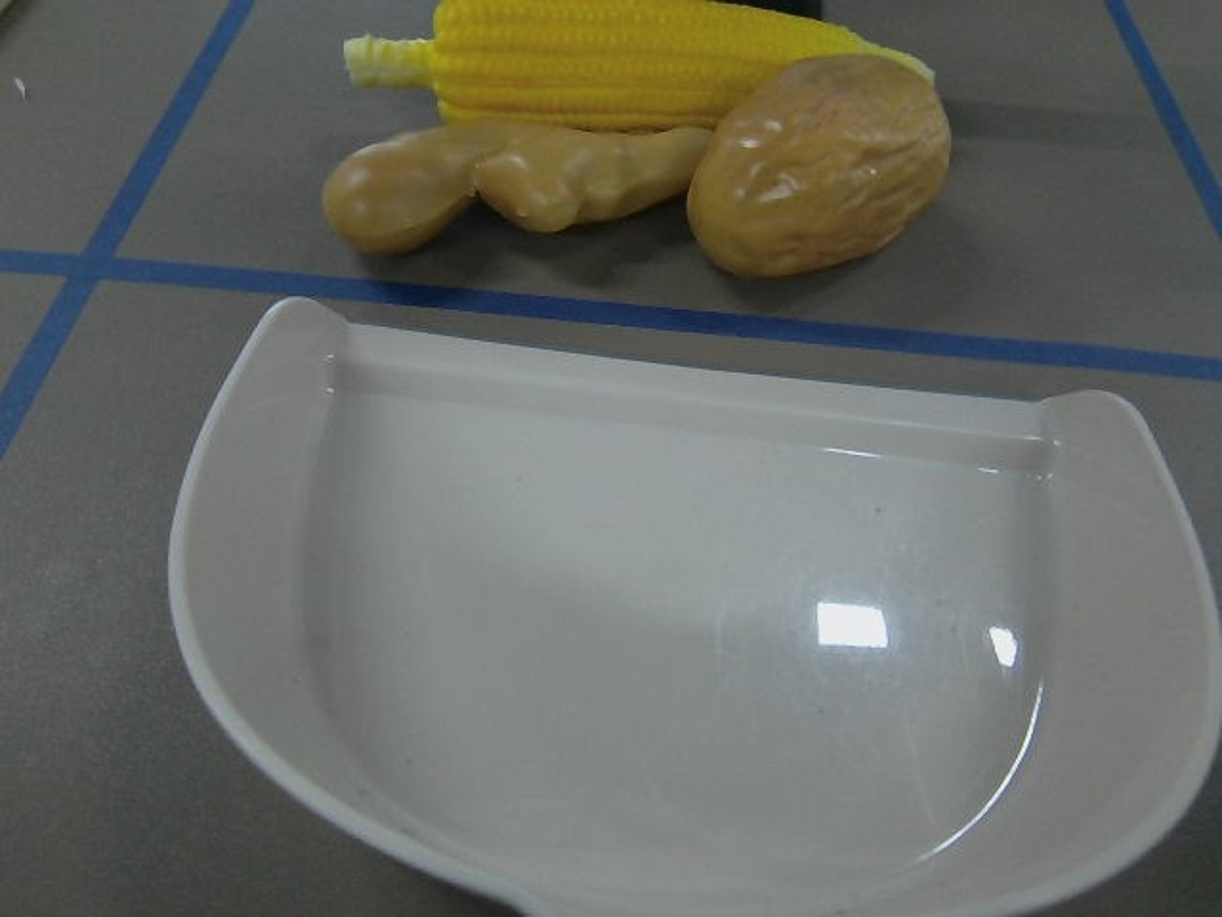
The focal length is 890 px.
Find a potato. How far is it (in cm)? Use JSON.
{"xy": [821, 167], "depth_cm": 26.3}
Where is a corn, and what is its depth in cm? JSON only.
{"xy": [600, 65], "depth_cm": 30.4}
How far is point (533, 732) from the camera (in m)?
0.21
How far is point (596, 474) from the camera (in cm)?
25.0
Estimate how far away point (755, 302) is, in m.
0.29
